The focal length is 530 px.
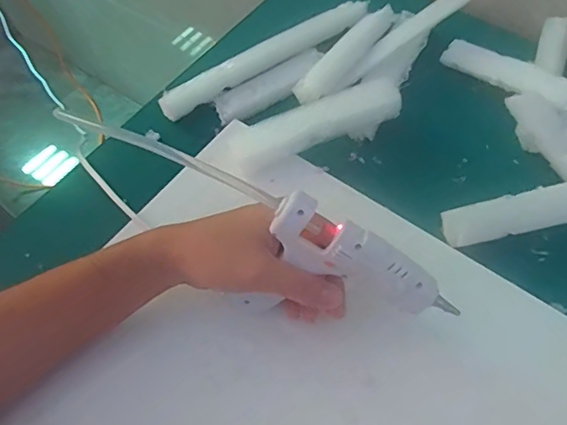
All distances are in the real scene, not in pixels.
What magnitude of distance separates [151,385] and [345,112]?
0.266 metres

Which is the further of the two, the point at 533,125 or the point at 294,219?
the point at 533,125

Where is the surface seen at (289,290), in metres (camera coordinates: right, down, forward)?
(0.005, 0.051, 0.359)

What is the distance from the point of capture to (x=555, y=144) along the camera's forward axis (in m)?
0.437

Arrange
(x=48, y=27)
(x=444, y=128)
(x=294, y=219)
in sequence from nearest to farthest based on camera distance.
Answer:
(x=294, y=219)
(x=444, y=128)
(x=48, y=27)

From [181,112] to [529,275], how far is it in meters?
0.345

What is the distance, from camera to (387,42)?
20.35 inches

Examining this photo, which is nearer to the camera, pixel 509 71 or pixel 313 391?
pixel 313 391

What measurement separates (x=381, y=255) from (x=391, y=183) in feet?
0.476

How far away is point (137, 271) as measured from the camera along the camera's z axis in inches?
14.77

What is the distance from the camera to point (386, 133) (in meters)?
0.499

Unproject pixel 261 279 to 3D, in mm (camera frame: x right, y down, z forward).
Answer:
(-13, 44, 356)

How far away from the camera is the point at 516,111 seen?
451mm

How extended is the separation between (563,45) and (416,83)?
155mm

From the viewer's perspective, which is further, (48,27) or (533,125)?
(48,27)

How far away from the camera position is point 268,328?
1.312 ft

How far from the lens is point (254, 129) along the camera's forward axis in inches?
18.76

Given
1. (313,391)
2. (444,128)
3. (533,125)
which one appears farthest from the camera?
(444,128)

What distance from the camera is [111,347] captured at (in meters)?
0.405

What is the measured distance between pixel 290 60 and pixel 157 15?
1.302 meters

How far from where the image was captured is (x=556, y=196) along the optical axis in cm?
41.0

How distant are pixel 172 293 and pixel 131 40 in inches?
54.02

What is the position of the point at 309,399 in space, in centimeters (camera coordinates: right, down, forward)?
(1.9, 13.0, 38.3)
